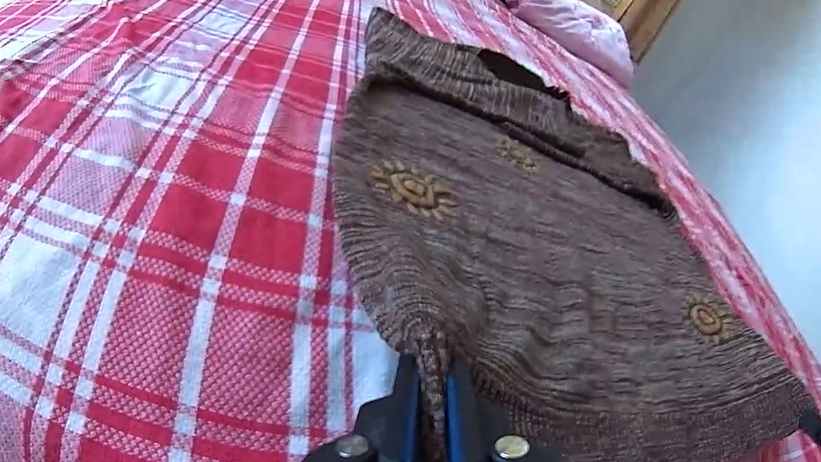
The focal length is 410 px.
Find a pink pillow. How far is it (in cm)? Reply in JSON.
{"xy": [586, 32], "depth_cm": 127.9}
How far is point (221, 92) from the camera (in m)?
0.227
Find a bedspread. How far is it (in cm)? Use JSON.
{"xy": [137, 311], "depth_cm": 12.4}
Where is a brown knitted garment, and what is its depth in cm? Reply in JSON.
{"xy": [505, 233], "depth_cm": 25.9}
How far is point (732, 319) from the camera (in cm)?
33.4
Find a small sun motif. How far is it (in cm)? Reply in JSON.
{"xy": [413, 188], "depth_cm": 24.2}
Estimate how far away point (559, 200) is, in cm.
33.8
